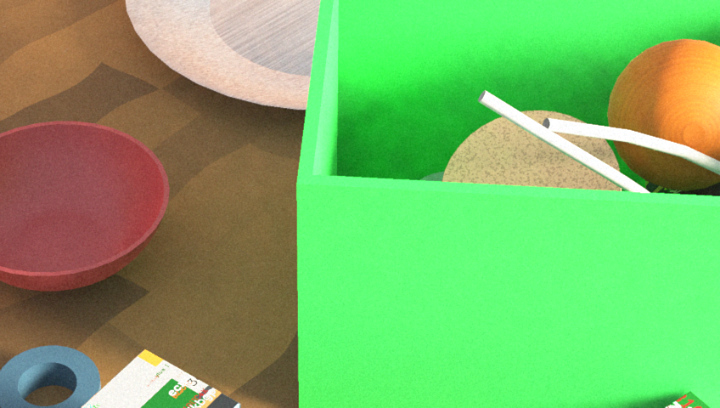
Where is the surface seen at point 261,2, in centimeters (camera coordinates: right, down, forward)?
(-6.8, -13.9, 132.0)

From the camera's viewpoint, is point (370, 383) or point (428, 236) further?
point (370, 383)

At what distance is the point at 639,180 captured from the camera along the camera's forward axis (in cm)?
117.9

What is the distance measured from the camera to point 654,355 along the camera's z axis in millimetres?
1004

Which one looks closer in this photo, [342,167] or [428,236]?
[428,236]

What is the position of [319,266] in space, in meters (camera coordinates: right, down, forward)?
(-0.021, 0.032, 0.974)

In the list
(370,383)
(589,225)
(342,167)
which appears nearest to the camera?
(589,225)

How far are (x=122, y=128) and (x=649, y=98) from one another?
0.37 metres

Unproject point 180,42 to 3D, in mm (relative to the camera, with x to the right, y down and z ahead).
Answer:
(-119, -107, 1269)

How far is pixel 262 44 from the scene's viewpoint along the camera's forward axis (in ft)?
4.22

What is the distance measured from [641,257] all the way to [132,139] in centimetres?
34.7

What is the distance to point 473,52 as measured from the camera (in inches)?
44.05

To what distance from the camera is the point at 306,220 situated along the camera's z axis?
95.3 cm

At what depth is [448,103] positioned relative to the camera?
45.13 inches

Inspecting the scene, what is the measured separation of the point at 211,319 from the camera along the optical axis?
1104 mm

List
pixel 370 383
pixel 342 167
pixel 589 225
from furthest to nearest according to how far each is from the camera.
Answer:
pixel 342 167
pixel 370 383
pixel 589 225

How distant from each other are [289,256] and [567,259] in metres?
0.23

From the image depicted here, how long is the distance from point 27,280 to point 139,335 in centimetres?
7.2

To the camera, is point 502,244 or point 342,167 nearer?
point 502,244

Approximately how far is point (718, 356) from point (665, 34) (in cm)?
20.4

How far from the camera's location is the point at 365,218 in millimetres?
950

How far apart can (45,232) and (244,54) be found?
0.21m

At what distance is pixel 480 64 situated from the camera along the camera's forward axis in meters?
1.12
